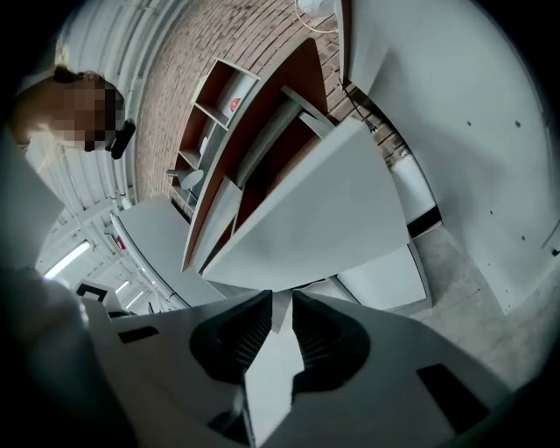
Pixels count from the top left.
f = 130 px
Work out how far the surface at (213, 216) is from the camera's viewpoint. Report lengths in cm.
35.3 cm
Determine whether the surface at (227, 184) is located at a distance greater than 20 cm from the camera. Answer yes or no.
yes
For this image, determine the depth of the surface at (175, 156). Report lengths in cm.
85.3 cm
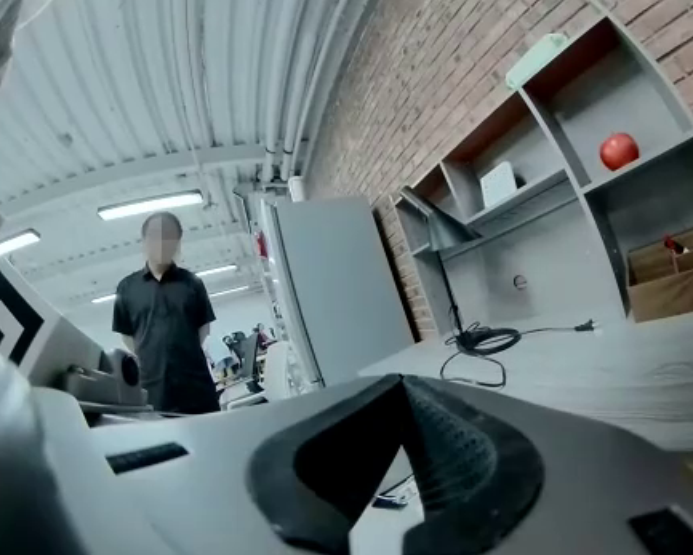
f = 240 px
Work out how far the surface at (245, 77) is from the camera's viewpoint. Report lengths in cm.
165.8 cm
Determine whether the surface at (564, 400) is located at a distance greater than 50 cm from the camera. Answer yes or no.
no
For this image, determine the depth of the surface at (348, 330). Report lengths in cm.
110.5 cm
